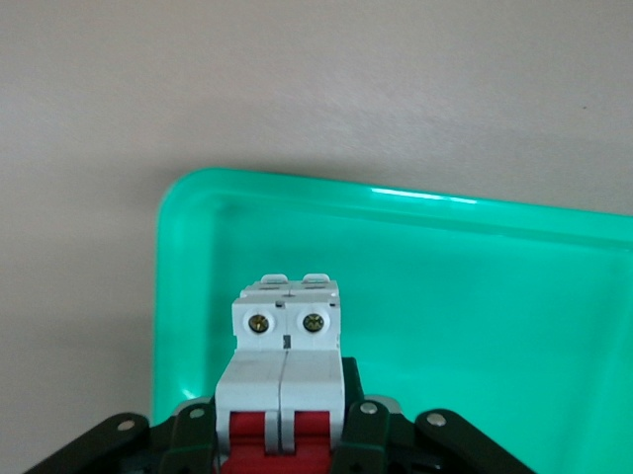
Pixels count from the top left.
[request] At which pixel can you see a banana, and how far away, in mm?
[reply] I can't spot any banana.
[request] Need depth of the green tray near x=474, y=297 from the camera.
[reply] 257 mm
[request] Give the pixel coordinates of the circuit breaker.
[reply] x=288, y=369
